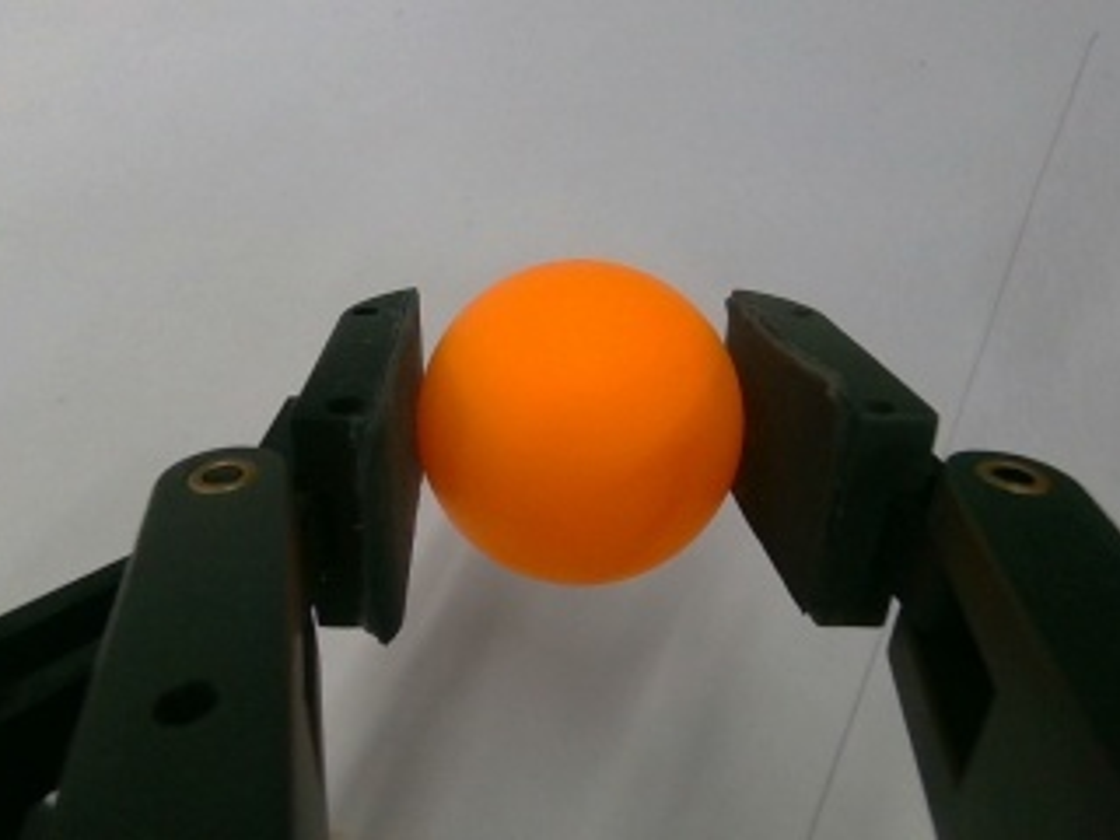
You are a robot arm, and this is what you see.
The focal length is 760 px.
Does the orange ball at (579, 411) measure less than 0.017 m from side to side? Return JSON.
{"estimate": false}
